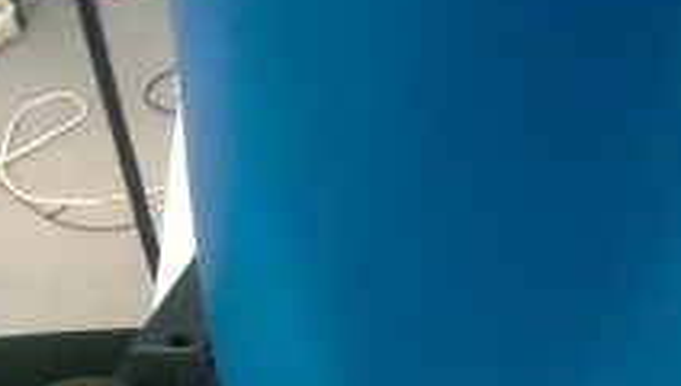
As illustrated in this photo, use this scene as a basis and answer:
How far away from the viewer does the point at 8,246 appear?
57.39 inches

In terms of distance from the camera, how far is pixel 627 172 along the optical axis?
0.042 m

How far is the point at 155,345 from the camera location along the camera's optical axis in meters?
0.080

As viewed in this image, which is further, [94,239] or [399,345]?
[94,239]

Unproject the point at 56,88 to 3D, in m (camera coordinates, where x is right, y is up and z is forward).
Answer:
(-0.779, 0.284, 1.992)

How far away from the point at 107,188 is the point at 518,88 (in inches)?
63.36

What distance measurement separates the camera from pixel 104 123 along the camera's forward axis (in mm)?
1796

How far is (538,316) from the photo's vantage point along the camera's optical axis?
47mm

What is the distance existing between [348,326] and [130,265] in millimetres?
1353

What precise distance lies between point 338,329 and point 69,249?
4.812ft

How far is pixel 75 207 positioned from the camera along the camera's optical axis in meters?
1.523

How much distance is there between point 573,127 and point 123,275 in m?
1.355

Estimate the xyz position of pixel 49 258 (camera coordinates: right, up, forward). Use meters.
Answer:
(-0.568, -0.131, 1.400)

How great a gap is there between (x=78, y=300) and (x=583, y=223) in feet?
4.435

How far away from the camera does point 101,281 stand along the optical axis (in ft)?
4.331

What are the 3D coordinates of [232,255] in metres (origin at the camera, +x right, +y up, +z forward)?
(-0.009, -0.005, 0.057)

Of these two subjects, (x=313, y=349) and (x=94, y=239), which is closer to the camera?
(x=313, y=349)

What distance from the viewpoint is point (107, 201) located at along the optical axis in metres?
1.517

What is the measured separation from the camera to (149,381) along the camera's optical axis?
0.259 ft
